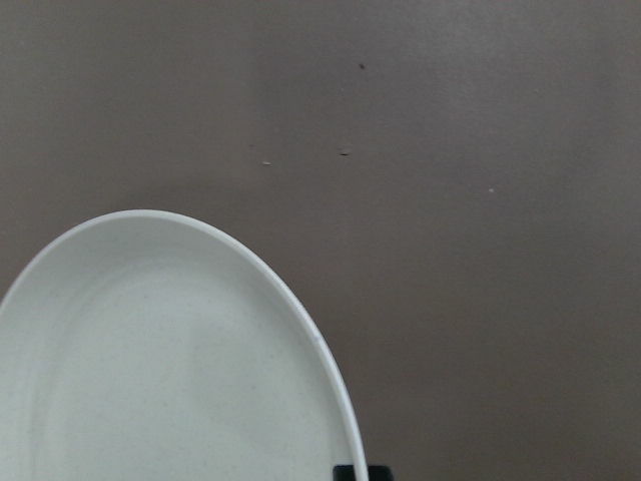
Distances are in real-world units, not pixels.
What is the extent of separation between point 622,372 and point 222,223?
19.6 centimetres

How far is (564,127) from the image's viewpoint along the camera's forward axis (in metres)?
0.210

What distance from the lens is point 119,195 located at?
257 millimetres

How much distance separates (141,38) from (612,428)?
12.01 inches

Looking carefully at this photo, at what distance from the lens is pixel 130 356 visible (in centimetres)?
21.3

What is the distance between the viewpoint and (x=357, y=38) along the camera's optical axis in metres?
0.234

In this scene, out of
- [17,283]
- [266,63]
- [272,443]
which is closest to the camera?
[272,443]

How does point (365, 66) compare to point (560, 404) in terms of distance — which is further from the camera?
point (365, 66)

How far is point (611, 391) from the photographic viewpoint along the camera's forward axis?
0.197m

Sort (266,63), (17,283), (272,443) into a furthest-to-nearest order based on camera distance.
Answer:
(266,63) > (17,283) > (272,443)

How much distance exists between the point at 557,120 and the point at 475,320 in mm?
98

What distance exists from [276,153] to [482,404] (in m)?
0.155

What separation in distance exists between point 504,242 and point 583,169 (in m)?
0.047

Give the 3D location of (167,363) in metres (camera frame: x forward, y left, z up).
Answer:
(0.209, 0.070, -0.056)

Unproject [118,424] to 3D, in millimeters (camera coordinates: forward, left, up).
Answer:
(214, 94, -86)

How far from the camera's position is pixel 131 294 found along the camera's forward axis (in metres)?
0.213

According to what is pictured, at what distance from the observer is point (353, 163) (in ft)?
0.753

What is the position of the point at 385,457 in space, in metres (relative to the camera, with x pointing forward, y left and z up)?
(0.213, -0.029, -0.101)

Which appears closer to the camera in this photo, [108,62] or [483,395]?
[483,395]

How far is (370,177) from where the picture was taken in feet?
0.745

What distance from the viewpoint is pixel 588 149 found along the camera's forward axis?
0.679 feet

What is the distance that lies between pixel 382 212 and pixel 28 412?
0.639ft

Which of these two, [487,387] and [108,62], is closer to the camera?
[487,387]
